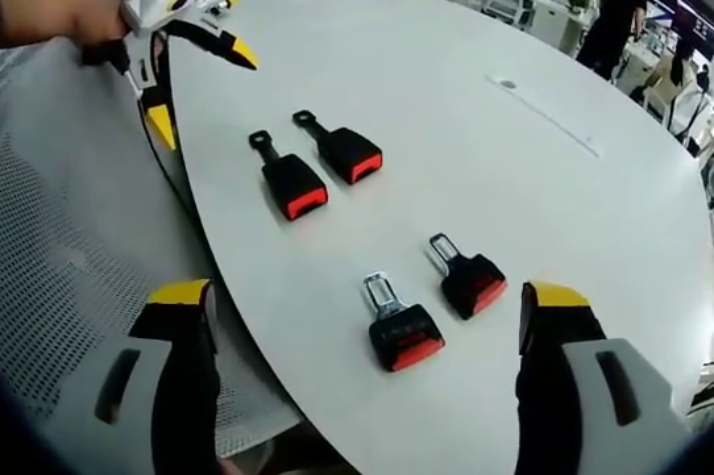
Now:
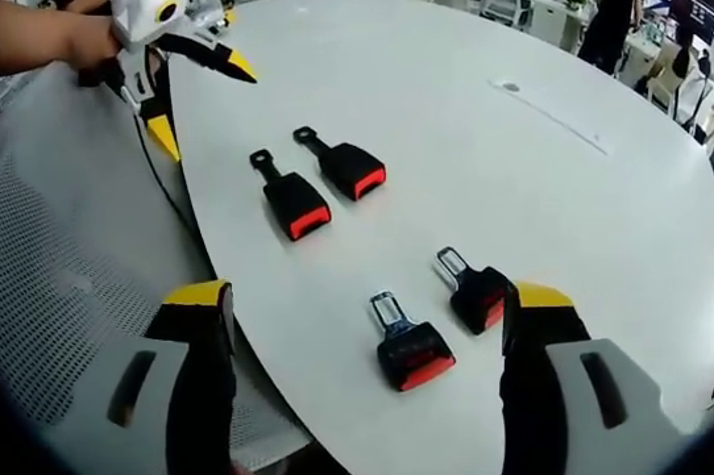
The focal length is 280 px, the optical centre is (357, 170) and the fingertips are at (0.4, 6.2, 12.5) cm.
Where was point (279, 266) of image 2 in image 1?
[276, 245]
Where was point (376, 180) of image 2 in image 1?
[372, 166]
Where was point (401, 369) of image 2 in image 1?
[392, 349]
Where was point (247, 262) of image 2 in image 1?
[244, 240]
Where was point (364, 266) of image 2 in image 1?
[359, 248]
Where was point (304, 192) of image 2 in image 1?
[302, 174]
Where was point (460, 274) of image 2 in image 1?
[451, 260]
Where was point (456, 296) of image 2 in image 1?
[446, 281]
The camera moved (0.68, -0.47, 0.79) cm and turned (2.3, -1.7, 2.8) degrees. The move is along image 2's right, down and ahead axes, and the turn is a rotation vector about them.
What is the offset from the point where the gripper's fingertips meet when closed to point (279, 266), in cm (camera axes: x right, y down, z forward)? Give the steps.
In image 1: (276, 245)
Lens distortion: small
Without the rotation = (276, 245) rotated by (-2.3, 1.7, -2.8) degrees = (288, 260)
Disparity in x = 288 - 279 = 9 px, too small to triangulate
Estimated depth ~ 25.4 cm
Right of the camera ~ -7.6 cm
Down from the camera ~ 9.4 cm
Offset = (right, down, depth) - fingertips = (-7.6, 9.4, 25.4) - (0.4, 6.2, 12.5) = (-8.0, 3.2, 12.9) cm
Between the fingers? no
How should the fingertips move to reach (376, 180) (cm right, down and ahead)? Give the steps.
In image 1: (372, 166)
Lens distortion: small
Without the rotation = (372, 166) rotated by (-2.3, 1.7, -2.8) degrees = (380, 176)
Disparity in x = 380 - 376 = 4 px, too small to triangulate
Estimated depth ~ 31.7 cm
Right of the camera = (x - centre x) * depth / focal length = (376 - 357) * 31.7 / 280 = 2.2 cm
Down from the camera = (y - centre y) * depth / focal length = (180 - 170) * 31.7 / 280 = 1.1 cm
Offset = (right, down, depth) - fingertips = (2.2, 1.1, 31.7) - (0.4, 6.2, 12.5) = (1.8, -5.1, 19.2) cm
Between the fingers? no
